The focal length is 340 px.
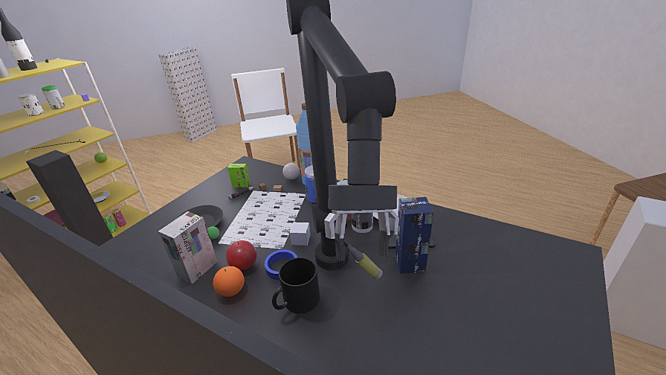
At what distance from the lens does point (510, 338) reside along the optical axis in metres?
0.744

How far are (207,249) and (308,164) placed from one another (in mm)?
480

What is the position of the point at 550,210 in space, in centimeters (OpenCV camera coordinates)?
(152.9, 16.5, 238.6)

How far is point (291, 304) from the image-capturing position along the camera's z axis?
2.667 ft

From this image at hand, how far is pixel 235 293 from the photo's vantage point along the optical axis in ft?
2.832

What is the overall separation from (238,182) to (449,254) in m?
0.807

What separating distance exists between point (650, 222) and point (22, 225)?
1.890 m

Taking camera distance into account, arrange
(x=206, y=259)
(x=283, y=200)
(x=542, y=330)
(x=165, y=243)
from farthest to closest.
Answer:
(x=283, y=200), (x=206, y=259), (x=165, y=243), (x=542, y=330)

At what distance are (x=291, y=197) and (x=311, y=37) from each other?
27.49 inches

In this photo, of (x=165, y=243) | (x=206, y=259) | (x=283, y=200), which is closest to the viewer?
(x=165, y=243)

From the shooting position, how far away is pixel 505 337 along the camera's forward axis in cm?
74.6

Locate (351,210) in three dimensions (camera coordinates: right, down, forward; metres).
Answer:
(0.030, 0.037, 0.537)

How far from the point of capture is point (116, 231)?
2.435 metres

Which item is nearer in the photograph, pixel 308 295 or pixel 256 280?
pixel 308 295

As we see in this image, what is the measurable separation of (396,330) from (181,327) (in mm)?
522

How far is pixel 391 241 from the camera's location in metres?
1.012

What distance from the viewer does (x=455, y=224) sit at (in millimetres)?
1074

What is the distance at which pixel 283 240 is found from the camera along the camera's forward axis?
1052mm

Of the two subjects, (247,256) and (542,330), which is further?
(247,256)

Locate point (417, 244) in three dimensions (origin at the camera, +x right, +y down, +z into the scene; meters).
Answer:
(0.214, 0.144, 0.860)

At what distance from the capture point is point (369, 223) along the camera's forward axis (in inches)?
41.40

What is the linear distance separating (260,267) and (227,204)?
1.204ft
